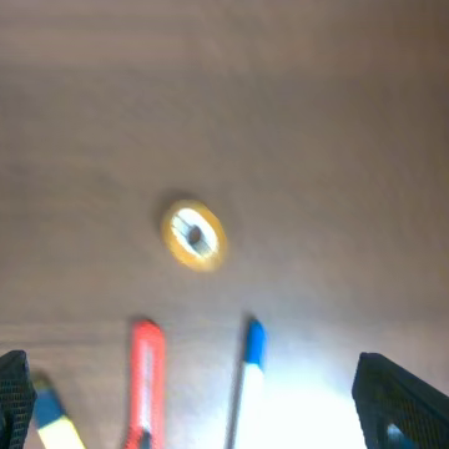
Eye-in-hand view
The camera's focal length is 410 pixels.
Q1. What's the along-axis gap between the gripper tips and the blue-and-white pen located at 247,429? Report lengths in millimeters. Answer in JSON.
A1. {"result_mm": 191}

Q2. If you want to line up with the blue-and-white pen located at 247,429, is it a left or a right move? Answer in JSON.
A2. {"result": "right"}

